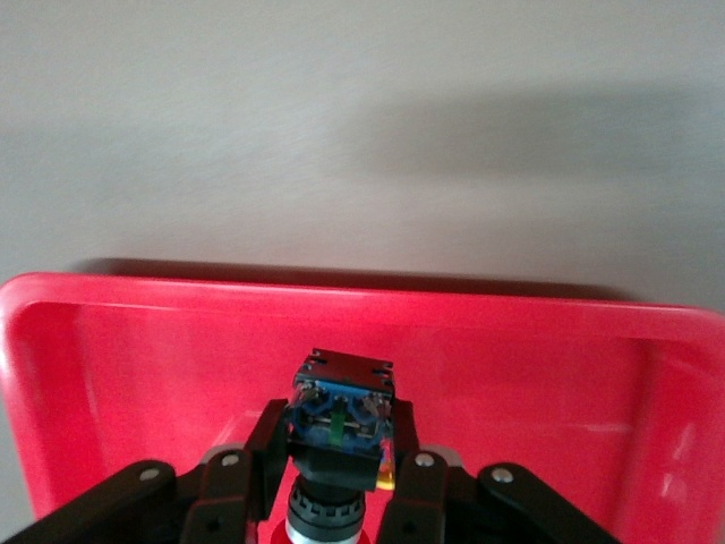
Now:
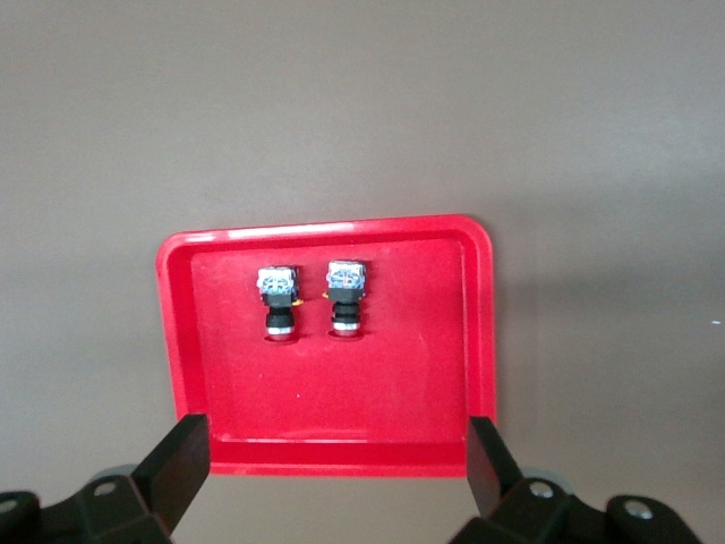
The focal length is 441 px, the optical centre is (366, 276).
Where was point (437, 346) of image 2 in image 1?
hidden
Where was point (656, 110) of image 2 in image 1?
out of view
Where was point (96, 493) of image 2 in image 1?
on the gripper
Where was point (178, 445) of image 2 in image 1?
on the gripper
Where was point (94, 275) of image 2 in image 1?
out of view
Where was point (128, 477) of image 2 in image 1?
on the gripper
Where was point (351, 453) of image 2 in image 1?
out of view
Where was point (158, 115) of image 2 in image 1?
out of view
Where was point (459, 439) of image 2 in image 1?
out of view
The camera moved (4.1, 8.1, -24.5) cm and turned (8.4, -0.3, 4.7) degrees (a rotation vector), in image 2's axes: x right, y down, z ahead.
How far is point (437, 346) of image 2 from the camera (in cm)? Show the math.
Same point in image 1: hidden, so can't triangulate
Estimated depth ≈ 45.2 cm
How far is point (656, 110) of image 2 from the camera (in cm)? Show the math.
Same point in image 1: out of view, so can't triangulate
Estimated depth ≈ 39.7 cm
